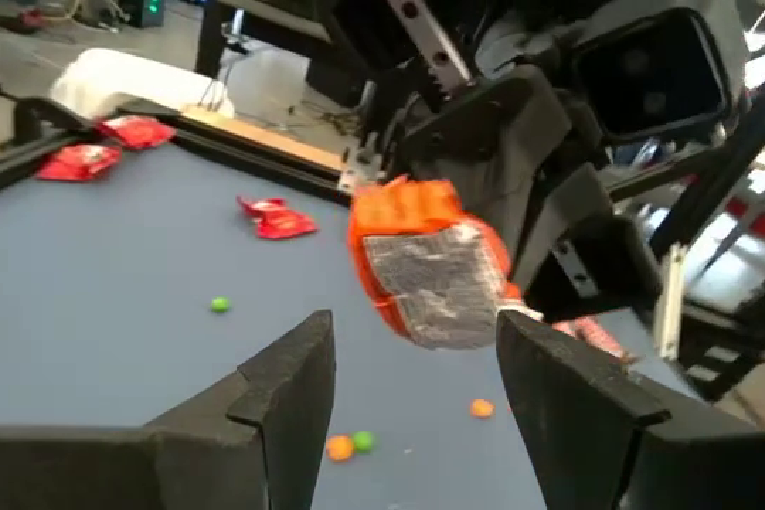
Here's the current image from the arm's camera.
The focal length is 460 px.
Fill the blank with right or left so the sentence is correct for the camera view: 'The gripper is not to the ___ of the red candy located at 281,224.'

left

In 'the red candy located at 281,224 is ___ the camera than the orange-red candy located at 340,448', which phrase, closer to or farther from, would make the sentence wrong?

closer to

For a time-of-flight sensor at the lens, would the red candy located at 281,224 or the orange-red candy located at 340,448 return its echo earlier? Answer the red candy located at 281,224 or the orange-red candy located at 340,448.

the orange-red candy

